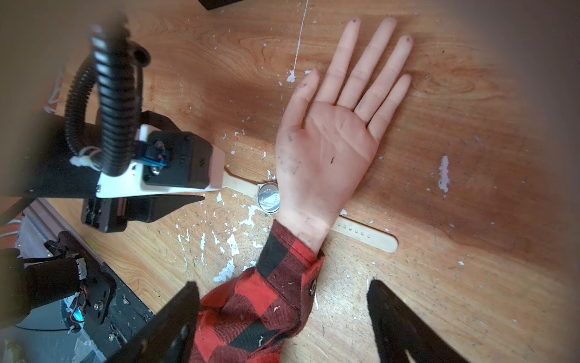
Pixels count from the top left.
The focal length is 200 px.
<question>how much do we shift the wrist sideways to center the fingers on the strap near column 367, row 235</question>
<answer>Right: 7.7cm</answer>
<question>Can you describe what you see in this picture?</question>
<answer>A lifelike artificial-looking hand in a red and black plaid sleeve lies palm up on a worn wooden table, with a beige-banded watch under its wrist and a robotic gripper at the left by one end of the band.</answer>
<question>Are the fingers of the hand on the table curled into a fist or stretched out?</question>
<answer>The fingers are stretched out.</answer>
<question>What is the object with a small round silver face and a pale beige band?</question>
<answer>It is a wristwatch.</answer>
